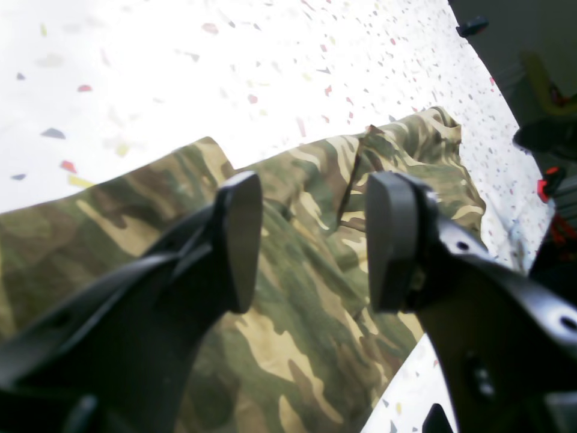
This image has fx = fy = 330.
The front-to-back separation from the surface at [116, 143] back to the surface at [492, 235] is 19.9 centimetres.
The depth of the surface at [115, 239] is 16.8 centimetres.
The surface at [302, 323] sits 19.0 centimetres from the camera.
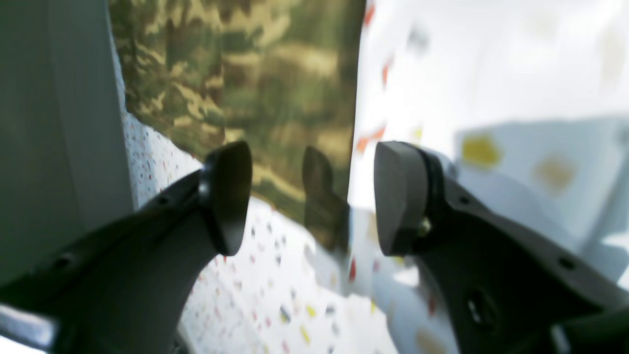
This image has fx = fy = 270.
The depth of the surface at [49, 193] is 57.3 centimetres.
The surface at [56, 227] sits 59.8 centimetres from the camera.
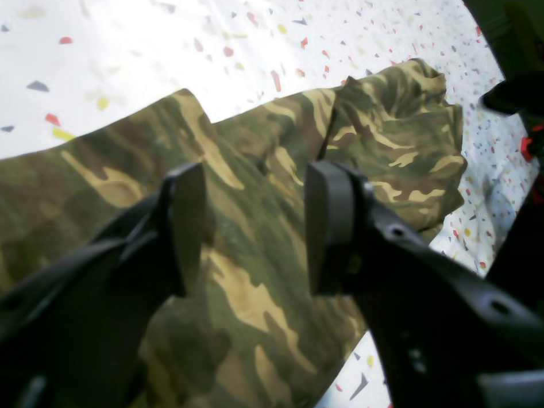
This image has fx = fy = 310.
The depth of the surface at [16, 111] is 15.4 centimetres.
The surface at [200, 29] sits 23.7 centimetres from the camera.
